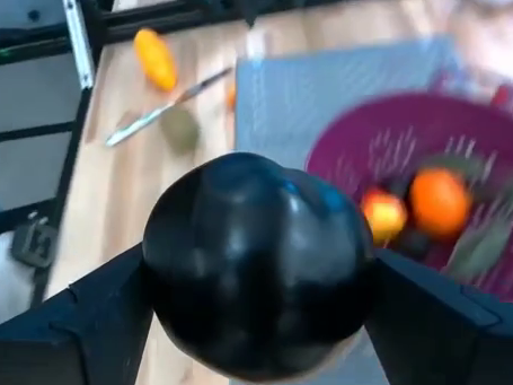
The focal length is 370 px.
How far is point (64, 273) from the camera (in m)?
0.455
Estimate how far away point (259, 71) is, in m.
0.387
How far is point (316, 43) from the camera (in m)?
0.589
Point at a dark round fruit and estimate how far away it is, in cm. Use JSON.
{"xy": [257, 244], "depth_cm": 7.6}
